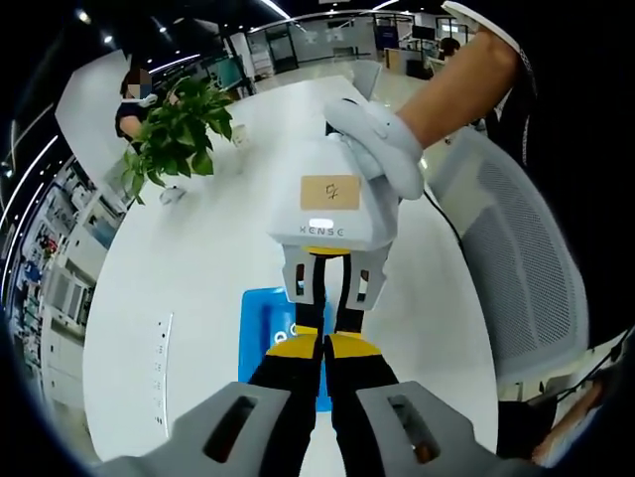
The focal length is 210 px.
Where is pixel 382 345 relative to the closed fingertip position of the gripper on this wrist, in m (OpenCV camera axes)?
(0.080, 0.089, 0.142)

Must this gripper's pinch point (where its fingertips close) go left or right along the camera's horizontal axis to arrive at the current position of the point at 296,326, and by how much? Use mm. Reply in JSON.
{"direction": "left", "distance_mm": 26}

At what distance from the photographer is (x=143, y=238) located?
1.676 ft

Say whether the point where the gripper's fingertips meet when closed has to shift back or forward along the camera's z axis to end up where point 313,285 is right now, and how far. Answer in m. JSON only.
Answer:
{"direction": "forward", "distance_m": 0.053}

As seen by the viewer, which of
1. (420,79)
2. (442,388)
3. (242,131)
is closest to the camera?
(442,388)

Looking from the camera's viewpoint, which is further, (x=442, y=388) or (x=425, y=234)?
(x=425, y=234)

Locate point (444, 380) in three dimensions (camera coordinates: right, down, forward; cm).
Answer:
(16.8, 19.4, 20.5)

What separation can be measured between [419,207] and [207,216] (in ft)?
1.652

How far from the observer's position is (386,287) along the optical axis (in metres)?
0.307

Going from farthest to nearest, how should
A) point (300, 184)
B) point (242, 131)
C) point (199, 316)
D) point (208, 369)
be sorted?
point (242, 131)
point (199, 316)
point (208, 369)
point (300, 184)

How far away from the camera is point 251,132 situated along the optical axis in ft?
2.490

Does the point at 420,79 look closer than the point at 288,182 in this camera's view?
No

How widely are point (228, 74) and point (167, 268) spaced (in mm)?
1568

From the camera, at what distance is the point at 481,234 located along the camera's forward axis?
1.077 ft

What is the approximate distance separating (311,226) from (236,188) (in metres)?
0.517

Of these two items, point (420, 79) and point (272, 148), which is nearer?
point (272, 148)

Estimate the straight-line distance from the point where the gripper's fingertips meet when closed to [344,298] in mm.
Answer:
55

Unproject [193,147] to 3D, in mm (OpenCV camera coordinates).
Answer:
(-327, -234, 425)

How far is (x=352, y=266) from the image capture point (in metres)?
0.159

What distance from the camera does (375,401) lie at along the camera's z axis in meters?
0.048

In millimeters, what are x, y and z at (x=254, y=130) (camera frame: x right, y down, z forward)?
(-286, -459, 767)

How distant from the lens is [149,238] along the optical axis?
50.1 centimetres

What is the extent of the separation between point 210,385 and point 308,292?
27.5 centimetres

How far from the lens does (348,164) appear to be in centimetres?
8.9

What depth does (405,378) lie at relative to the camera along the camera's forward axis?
223 mm

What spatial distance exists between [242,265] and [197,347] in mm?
182

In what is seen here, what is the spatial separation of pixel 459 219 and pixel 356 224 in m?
0.430
